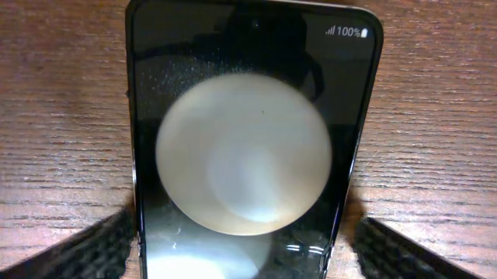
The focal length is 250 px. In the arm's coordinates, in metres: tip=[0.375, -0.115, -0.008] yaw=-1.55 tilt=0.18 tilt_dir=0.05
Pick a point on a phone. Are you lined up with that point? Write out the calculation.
Phone: at (307, 43)
Where the gripper would land: (246, 229)
Gap right in the picture ≈ 0.018 m
Gap up in the picture ≈ 0.066 m
Picture right, in the arm's axes = (cos(yaw), sin(yaw)) = (cos(-1.55), sin(-1.55)) = (0.021, -1.000)
Picture up, in the arm's axes = (-sin(yaw), cos(yaw)) = (1.000, 0.021)
Move = gap right · picture right + gap up · picture up = 0.018 · (0.021, -1.000) + 0.066 · (1.000, 0.021) = (0.066, -0.017) m
Target = tip + move = (0.375, -0.115) + (0.066, -0.017) = (0.441, -0.132) m
Length of the move = √(0.066² + (-0.017)²) = 0.068 m
Lined up (within 0.02 m)? 0.068 ≥ 0.02, so no
